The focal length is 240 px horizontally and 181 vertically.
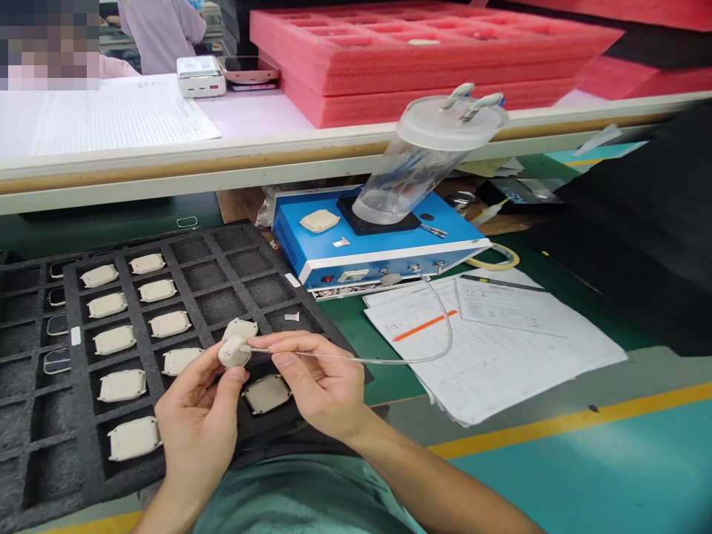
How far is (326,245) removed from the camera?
1.085ft

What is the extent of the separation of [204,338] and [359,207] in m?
0.31

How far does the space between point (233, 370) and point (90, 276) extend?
28.8 centimetres

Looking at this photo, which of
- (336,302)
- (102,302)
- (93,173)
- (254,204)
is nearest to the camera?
(93,173)

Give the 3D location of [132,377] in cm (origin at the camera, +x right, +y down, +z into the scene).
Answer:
(-23.6, 16.8, 19.4)

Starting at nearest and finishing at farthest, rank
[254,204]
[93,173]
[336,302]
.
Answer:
[93,173]
[336,302]
[254,204]

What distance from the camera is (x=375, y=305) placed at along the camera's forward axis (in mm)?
433

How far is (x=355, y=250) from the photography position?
0.34 meters

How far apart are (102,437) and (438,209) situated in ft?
1.83

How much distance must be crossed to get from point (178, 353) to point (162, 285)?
0.412 ft

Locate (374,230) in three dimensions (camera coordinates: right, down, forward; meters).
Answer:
(0.022, -0.065, 0.362)

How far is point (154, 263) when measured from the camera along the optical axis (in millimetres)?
283

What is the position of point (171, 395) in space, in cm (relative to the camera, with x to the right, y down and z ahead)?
(-14.4, 14.5, 15.7)

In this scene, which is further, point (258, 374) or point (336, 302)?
point (336, 302)

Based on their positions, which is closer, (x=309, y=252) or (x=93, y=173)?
(x=93, y=173)

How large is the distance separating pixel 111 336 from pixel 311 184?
0.45 meters

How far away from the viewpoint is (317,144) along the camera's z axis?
0.886ft

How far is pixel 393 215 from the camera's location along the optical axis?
1.172ft

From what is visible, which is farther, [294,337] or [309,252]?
[309,252]

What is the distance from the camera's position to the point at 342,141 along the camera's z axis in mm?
283

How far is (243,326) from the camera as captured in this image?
0.27 metres

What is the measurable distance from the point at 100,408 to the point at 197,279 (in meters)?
0.23

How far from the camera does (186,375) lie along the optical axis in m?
0.17
